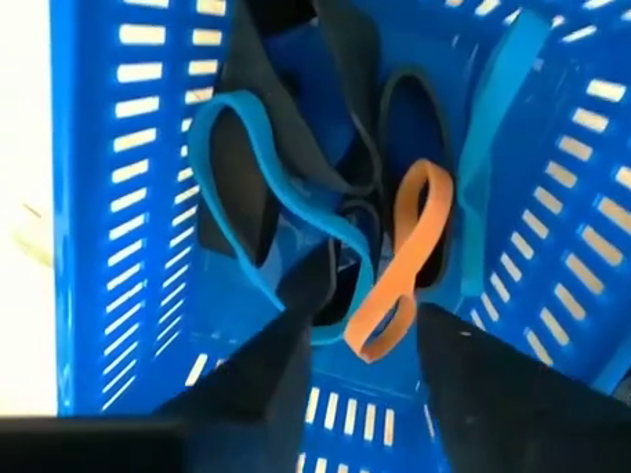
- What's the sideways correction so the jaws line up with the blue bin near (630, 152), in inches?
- right by 2.0 inches
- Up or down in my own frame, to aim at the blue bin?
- up
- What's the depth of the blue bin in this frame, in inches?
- 3.6 inches
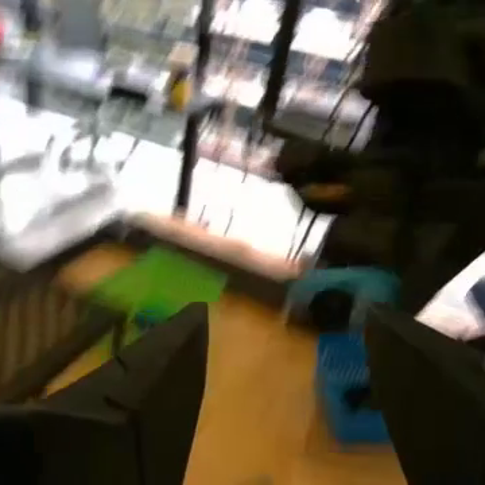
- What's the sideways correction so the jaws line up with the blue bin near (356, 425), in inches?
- right by 3.7 inches
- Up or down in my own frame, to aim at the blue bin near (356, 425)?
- down
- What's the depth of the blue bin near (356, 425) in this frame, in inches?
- 16.2 inches
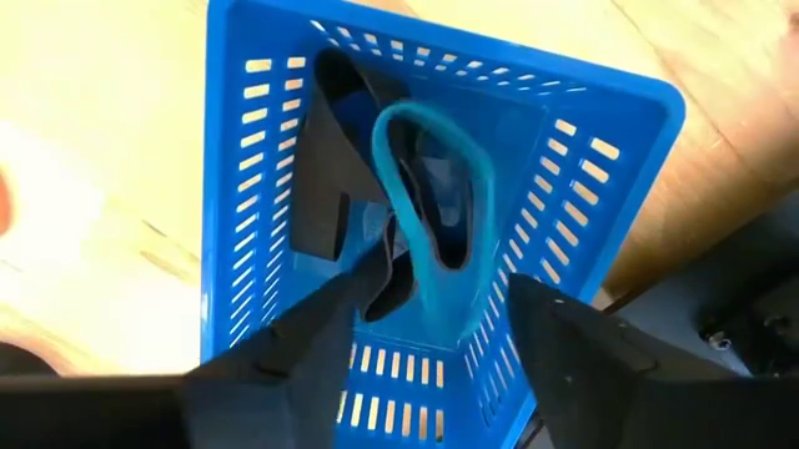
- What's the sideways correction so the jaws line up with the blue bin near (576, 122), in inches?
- right by 1.9 inches
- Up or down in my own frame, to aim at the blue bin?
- up
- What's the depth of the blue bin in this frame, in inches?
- 5.2 inches
